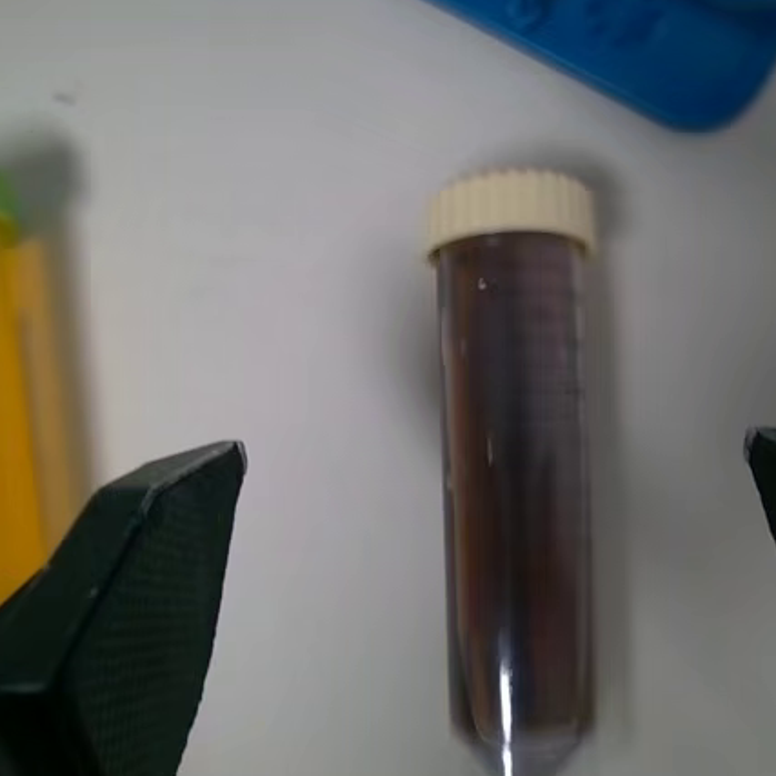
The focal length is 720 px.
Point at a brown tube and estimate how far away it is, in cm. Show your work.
Location: (513, 486)
Edges: (444, 498), (589, 498)
Apparent size = 589 - 444 = 145 px
Real size ~ 2.6 cm
Depth = focal length * real size / apparent size = 720 * 2.6 / 145 = 12.9 cm
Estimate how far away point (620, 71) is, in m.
0.152
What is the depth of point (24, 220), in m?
0.159
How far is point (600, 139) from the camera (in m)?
0.154
